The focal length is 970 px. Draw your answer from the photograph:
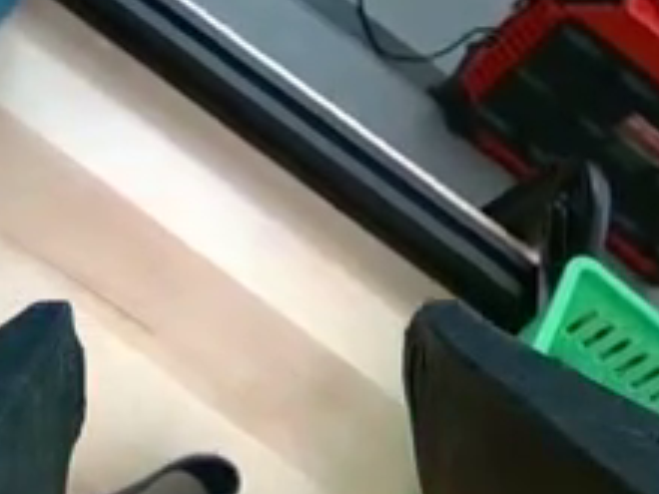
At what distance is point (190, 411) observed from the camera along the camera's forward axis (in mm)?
300

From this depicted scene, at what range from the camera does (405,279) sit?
365mm

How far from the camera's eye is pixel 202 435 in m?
0.298

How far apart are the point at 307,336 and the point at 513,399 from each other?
0.816 feet

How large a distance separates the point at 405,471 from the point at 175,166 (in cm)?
12.7

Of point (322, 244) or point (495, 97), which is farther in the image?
point (495, 97)

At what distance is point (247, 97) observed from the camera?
347mm

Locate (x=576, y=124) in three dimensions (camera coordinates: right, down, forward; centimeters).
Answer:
(37.0, -19.1, 157.1)

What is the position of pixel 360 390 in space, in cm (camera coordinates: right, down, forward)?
(0.9, 4.7, 33.4)

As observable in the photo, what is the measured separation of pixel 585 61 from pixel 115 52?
4.062ft

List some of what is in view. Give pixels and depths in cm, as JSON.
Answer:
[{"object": "green basket", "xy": [657, 360], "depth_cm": 34.0}]

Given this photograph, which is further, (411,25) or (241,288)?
(411,25)

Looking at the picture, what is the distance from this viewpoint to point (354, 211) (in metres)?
0.363

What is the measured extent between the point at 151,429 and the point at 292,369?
0.055 metres

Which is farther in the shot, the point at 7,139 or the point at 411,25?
the point at 411,25

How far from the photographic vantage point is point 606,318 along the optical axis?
33.7 cm

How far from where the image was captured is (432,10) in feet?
5.980

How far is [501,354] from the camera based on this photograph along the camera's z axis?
0.312 ft
